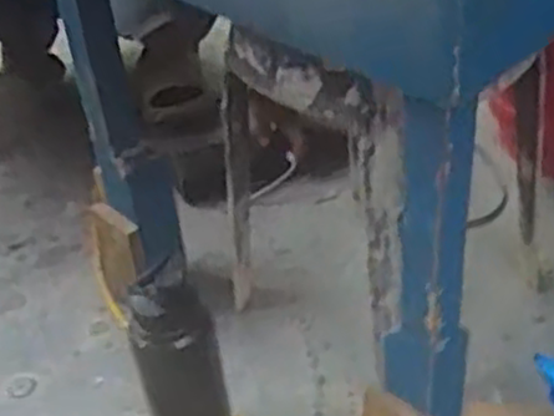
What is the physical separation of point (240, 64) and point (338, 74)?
165 mm

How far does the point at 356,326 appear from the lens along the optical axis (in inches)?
45.38

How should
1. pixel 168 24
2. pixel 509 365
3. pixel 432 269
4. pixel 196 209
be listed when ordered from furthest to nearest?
pixel 196 209
pixel 168 24
pixel 509 365
pixel 432 269

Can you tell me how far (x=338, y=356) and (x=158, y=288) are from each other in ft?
0.982

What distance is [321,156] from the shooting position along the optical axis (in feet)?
4.705

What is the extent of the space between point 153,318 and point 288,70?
0.908 feet

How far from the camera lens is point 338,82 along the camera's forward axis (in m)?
0.855

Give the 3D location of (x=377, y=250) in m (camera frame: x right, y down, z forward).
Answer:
(0.109, 0.047, 0.982)

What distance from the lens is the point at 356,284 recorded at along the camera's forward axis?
47.85 inches

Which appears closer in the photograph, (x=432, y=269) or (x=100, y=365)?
(x=432, y=269)

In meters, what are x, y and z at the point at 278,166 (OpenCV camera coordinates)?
(0.003, -0.063, 1.392)

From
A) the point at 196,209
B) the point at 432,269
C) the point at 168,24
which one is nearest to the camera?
the point at 432,269

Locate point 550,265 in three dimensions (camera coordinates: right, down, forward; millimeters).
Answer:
(362, 76, 1181)

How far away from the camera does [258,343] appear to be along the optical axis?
1.177m

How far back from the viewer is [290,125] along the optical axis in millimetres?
1385

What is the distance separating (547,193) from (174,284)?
0.559 meters

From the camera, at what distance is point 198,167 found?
134.6 centimetres

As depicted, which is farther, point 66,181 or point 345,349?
point 66,181

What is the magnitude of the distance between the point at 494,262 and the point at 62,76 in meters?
0.994

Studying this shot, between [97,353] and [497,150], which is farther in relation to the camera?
[497,150]

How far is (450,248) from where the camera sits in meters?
0.748

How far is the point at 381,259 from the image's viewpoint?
0.992m

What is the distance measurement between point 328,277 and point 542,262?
29.3cm
